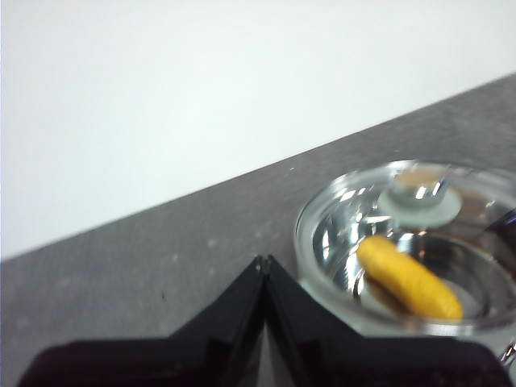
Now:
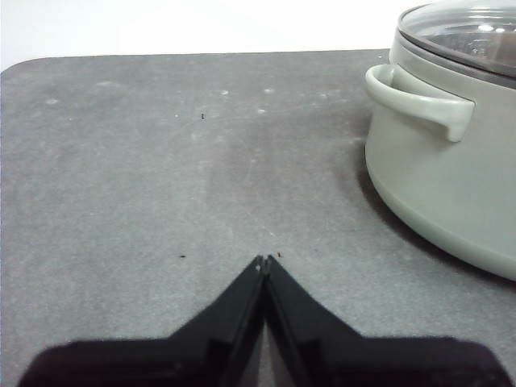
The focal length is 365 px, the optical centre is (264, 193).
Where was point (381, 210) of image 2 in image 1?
hidden
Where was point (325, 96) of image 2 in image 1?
[256, 239]
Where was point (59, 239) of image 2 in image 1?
out of view
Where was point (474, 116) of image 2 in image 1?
hidden
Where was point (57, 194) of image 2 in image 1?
out of view
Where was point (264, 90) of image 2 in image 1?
[205, 248]
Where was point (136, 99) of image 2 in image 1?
[97, 300]
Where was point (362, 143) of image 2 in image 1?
hidden
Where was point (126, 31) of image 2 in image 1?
[64, 220]
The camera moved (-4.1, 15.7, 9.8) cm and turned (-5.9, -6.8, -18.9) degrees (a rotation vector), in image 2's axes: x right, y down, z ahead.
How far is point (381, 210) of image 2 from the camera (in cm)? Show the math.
Same point in image 1: hidden, so can't triangulate
Depth: about 31.4 cm
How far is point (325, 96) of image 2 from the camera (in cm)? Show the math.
Same point in image 1: (256, 239)
Lens distortion: small
With the camera's turn undone = (256, 239) rotated by (5.9, 6.8, 18.9) degrees = (290, 204)
Disparity in y = 204 - 96 = 108 px
Pixels from centre = 204 - 193 = 11 px
Depth = (focal length * move down - pixels from centre * move ahead) / disparity = (365 * 15.7 - 11 * 9.8) / 108 = (5730.5 - 107.8) / 108 = 5622.7 / 108 = 52.1 cm
